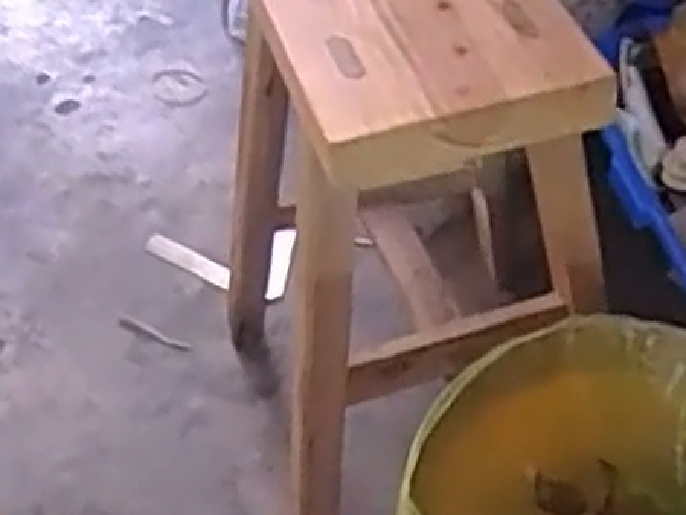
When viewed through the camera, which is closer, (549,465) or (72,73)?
(549,465)

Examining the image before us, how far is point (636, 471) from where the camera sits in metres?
0.809

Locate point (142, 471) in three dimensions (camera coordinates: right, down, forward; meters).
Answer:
(-0.185, 0.197, 1.137)

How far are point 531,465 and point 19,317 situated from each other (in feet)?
2.136

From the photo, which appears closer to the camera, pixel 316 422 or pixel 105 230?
pixel 316 422

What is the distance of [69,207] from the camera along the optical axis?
138.4 centimetres

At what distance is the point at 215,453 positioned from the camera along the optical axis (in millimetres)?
1125

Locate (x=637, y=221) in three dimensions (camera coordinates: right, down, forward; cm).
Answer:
(26.4, -3.2, 106.6)

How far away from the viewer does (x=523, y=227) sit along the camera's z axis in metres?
1.151

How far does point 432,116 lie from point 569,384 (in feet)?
0.726

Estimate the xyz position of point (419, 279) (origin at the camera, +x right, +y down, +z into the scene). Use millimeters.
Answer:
(66, 19, 1038)

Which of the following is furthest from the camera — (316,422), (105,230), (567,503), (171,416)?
(105,230)

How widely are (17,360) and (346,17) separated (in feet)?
1.944

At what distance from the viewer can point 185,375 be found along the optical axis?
118.3cm

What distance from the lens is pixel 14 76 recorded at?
5.347 feet

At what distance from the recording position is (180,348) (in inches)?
47.54

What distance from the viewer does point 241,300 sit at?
3.914ft

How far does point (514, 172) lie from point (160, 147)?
0.504 metres

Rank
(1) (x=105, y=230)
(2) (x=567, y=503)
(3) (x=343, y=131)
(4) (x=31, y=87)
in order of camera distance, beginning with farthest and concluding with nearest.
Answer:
(4) (x=31, y=87) → (1) (x=105, y=230) → (2) (x=567, y=503) → (3) (x=343, y=131)

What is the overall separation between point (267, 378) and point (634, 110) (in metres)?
0.450

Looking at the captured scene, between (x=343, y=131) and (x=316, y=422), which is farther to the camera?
(x=316, y=422)

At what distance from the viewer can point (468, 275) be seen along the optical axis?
123.9cm

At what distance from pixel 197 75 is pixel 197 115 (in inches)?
3.61
